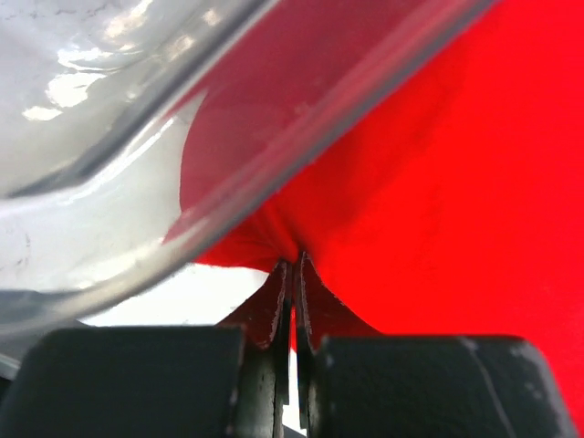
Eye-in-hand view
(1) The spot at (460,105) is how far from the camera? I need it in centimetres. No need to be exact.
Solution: 14
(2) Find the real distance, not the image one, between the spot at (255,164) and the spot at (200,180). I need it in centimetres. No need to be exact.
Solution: 2
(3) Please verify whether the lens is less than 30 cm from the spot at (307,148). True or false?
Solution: True.
